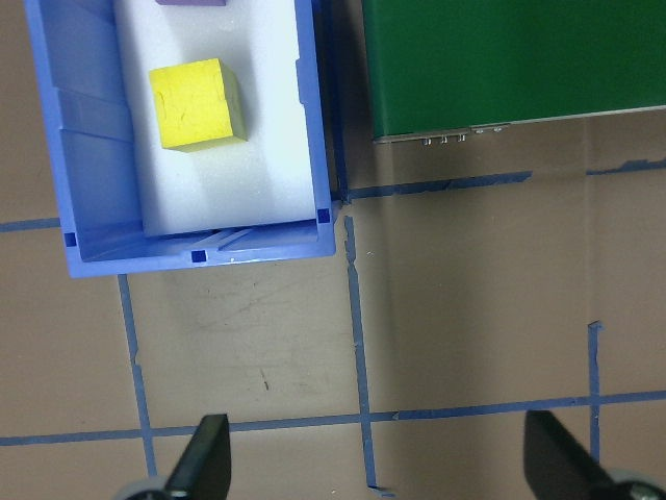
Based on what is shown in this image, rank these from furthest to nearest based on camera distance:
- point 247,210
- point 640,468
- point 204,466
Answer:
point 640,468 > point 247,210 > point 204,466

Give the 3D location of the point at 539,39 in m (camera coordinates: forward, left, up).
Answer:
(0.384, -0.162, 0.169)

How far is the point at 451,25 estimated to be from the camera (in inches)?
15.18

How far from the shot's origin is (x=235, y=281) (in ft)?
1.645

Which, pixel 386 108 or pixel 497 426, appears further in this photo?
pixel 497 426

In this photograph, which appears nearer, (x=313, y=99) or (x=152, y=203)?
(x=313, y=99)

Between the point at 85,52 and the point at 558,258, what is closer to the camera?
the point at 85,52

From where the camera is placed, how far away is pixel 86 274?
36.0 centimetres

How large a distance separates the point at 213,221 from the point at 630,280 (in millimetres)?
415

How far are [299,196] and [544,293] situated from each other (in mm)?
265

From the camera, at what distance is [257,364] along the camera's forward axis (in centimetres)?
51.4

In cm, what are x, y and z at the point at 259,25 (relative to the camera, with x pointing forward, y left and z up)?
(43.4, 7.0, 20.3)

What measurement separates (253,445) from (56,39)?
425mm

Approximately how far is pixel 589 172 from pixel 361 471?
0.389m

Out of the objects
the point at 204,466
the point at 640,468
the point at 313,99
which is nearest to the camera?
the point at 204,466

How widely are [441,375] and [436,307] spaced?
0.241ft

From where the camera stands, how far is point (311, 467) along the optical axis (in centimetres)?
52.8

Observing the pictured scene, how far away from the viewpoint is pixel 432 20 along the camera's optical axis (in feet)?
1.266

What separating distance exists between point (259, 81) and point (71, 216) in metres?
0.199

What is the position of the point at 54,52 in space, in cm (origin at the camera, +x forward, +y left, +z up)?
(35.1, 20.7, 14.5)

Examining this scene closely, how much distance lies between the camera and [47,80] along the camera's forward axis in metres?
0.346

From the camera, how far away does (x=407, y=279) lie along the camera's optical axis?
19.35 inches

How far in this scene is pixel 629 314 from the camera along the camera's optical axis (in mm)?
485
